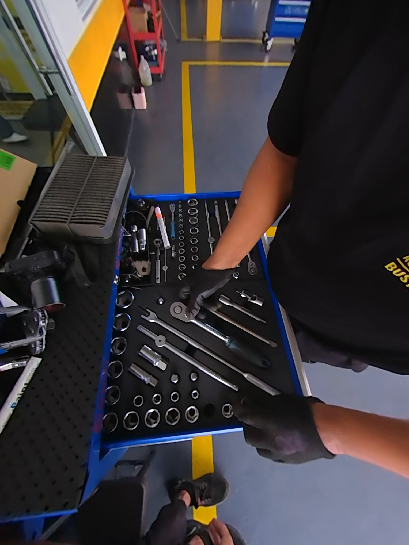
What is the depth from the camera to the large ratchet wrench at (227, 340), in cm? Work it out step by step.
Opposite edges: (172, 304), (269, 364)
Real span across the view ≈ 24.7 cm
Apparent span = sqrt((269 - 172)^2 + (364 - 304)^2) = 114 px
Focal length ≈ 200 px
Depth = focal length * real span / apparent span = 200 * 24.7 / 114 = 43.3 cm
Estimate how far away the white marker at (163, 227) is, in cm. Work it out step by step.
Opposite edges: (156, 206), (168, 249)
Real span across the view ≈ 12.4 cm
Apparent span = sqrt((168 - 156)^2 + (249 - 206)^2) = 45 px
Depth = focal length * real span / apparent span = 200 * 12.4 / 45 = 55.1 cm
